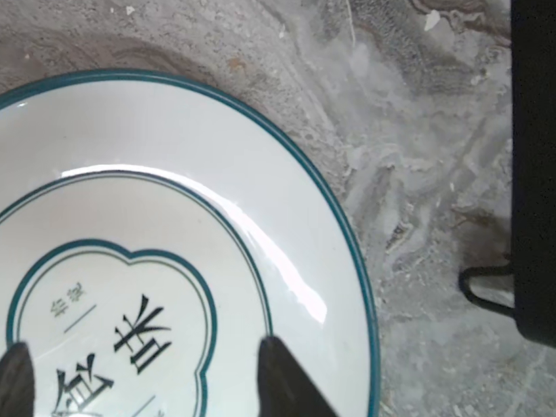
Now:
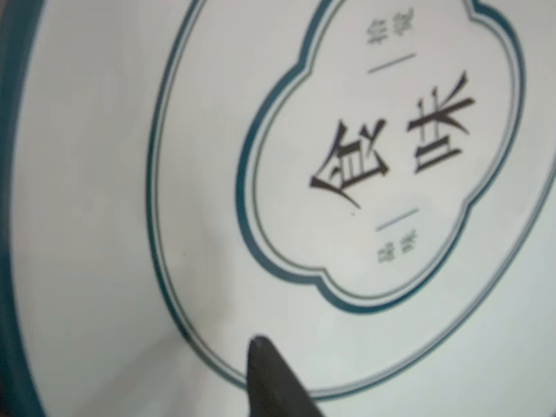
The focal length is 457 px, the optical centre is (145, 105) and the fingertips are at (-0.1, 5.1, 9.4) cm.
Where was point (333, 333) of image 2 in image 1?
out of view
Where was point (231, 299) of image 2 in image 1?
out of view
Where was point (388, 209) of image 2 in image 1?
[128, 406]
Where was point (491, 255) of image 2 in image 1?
[246, 398]
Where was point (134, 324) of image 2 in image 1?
out of view
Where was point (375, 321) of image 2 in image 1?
out of view
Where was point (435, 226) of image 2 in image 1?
[178, 400]
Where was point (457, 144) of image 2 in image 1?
[164, 339]
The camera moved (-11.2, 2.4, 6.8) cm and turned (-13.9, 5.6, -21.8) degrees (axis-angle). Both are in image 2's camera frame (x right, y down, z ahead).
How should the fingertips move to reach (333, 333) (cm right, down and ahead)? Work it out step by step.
Same point in image 1: out of view, so can't triangulate
Depth by eye ≈ 11.7 cm
Right of the camera ≈ 4.8 cm
Down from the camera ≈ 5.5 cm
Offset = (right, down, depth) - fingertips = (4.8, 5.5, 11.7) - (-0.1, 5.1, 9.4) = (4.9, 0.4, 2.3) cm
Would closing now pinch that exact spot? no
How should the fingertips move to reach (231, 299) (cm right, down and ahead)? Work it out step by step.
Same point in image 1: out of view, so can't triangulate
Depth by eye ≈ 10.2 cm
Right of the camera ≈ 1.9 cm
Down from the camera ≈ 4.0 cm
Offset = (right, down, depth) - fingertips = (1.9, 4.0, 10.2) - (-0.1, 5.1, 9.4) = (2.0, -1.1, 0.8) cm
Would closing now pinch that exact spot? maybe
